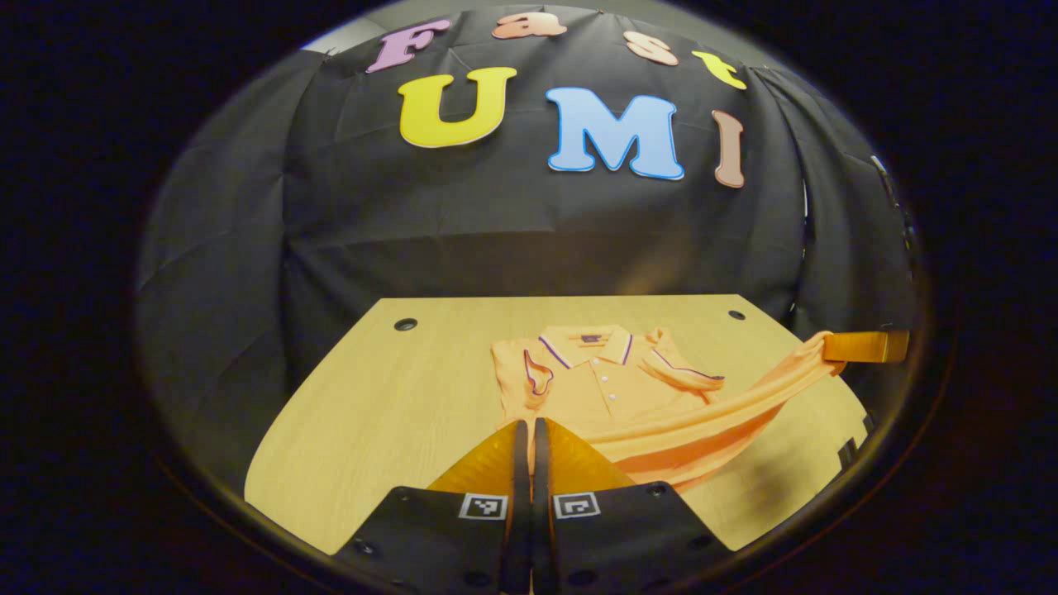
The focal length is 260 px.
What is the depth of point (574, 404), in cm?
36.4
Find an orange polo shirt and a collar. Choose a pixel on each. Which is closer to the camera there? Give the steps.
Orange polo shirt: pixel (604, 378), depth ~ 41.5 cm
Collar: pixel (571, 354), depth ~ 48.4 cm
Compare the depths: 41.5 < 48.4
Closer: orange polo shirt
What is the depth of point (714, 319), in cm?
57.5
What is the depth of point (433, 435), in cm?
29.4
